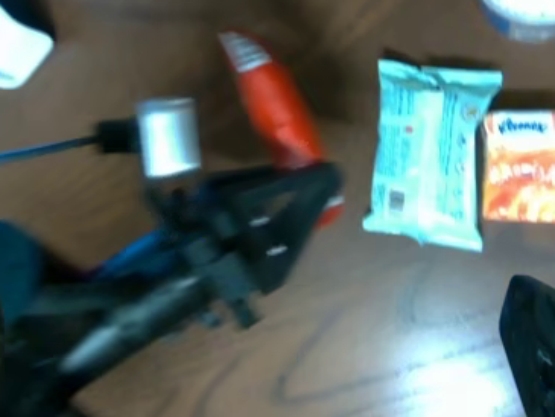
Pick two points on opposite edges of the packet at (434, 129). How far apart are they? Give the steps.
Real size ~ 12.8 cm
Edge pixels: (423, 242), (441, 69)
Apparent size = sqrt((441 - 423)**2 + (242 - 69)**2) = 174 px
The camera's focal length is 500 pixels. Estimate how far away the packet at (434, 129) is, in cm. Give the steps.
Distance from the camera = focal length * real size / apparent size = 500 * 12.8 / 174 = 36.8 cm
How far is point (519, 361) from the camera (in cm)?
8.7
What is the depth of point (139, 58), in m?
0.505
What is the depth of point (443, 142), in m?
0.351
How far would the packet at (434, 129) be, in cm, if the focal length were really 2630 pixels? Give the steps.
Distance from the camera = focal length * real size / apparent size = 2630 * 12.8 / 174 = 193.5 cm
